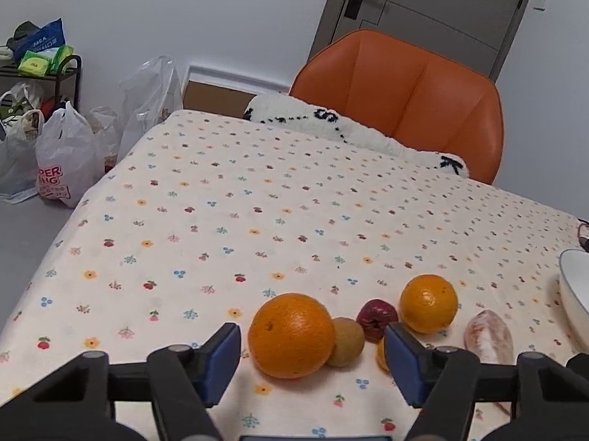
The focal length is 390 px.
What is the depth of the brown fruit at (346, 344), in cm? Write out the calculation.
Actual size ~ 2.6 cm
Endpoints: (343, 366), (350, 319)
Size in pixels = sqrt((350 - 343)**2 + (366 - 319)**2) = 48 px
Distance from the camera = focal length * actual size / size in pixels = 390 * 2.6 / 48 = 21.1 cm
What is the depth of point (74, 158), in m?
1.17
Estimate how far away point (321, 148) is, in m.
0.47
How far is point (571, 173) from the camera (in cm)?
117.1
